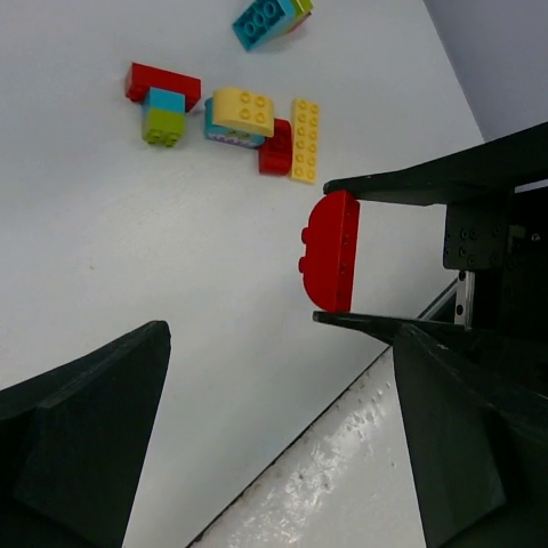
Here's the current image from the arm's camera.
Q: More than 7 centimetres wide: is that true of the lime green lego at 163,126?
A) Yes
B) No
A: B
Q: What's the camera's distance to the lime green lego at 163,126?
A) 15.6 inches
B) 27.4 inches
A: A
